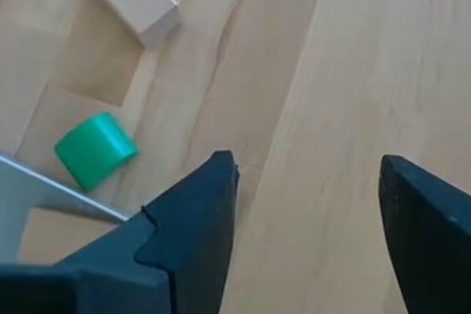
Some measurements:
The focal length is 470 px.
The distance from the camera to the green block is 26.8 cm.
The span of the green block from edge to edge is 3.6 cm.
